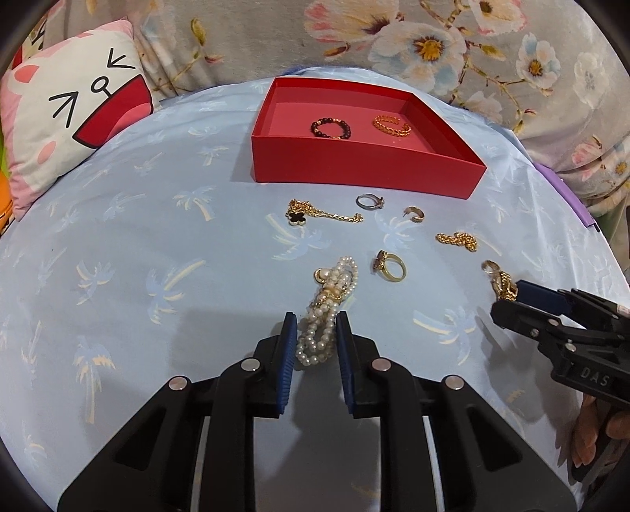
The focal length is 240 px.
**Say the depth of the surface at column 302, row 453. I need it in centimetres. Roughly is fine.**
around 8 centimetres

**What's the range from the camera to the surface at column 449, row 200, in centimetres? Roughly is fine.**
around 23 centimetres

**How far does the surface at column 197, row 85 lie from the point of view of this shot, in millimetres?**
around 394 millimetres

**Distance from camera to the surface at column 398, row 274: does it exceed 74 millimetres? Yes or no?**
yes

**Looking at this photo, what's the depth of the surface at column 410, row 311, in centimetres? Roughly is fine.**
around 14 centimetres

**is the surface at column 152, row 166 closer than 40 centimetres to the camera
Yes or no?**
yes

